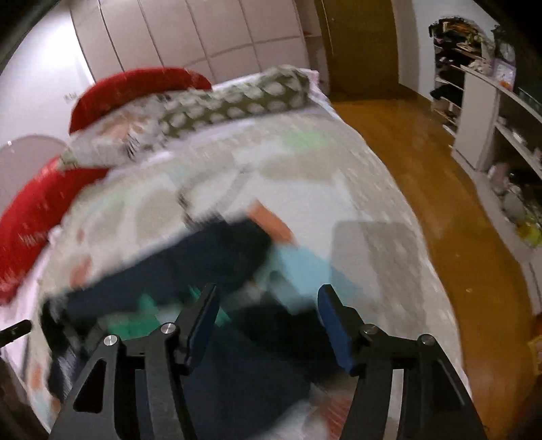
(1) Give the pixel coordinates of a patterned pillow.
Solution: 237,102
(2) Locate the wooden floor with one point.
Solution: 440,190
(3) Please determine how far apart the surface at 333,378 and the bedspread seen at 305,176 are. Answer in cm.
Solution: 23.0 cm
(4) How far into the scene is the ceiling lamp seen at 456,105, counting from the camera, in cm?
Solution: Not found
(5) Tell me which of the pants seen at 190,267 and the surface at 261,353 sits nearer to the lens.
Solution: The surface at 261,353
